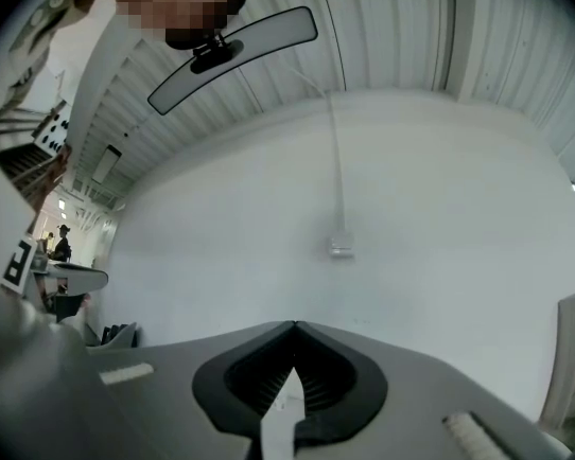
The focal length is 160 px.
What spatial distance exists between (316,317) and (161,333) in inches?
37.77

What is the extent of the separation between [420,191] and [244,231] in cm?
81.5

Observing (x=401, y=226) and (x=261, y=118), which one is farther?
(x=261, y=118)

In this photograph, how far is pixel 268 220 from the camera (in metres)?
0.74

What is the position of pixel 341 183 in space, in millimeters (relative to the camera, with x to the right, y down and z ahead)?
(238, -210, 686)

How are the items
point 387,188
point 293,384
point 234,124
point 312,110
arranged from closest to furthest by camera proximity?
point 293,384
point 387,188
point 312,110
point 234,124

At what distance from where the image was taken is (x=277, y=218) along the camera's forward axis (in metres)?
0.73

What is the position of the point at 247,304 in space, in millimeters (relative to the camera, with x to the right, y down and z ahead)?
(-168, 308, 615)

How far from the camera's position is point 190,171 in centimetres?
129.6

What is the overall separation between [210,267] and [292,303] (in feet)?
1.53

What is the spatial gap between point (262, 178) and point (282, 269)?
530mm

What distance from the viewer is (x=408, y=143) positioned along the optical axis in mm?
646

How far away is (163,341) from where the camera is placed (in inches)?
27.43

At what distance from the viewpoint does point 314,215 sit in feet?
2.19

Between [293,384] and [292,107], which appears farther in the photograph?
[292,107]

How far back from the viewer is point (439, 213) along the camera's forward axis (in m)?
0.48

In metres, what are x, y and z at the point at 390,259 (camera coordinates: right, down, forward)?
(0.364, 0.099, 0.493)

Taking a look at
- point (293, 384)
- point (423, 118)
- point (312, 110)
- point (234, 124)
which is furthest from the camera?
point (234, 124)

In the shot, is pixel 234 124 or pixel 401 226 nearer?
pixel 401 226

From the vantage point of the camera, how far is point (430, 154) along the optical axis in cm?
58.3

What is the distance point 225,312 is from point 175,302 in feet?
1.31

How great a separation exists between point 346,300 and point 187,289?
81.0 centimetres

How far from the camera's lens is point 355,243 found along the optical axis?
1.841 feet
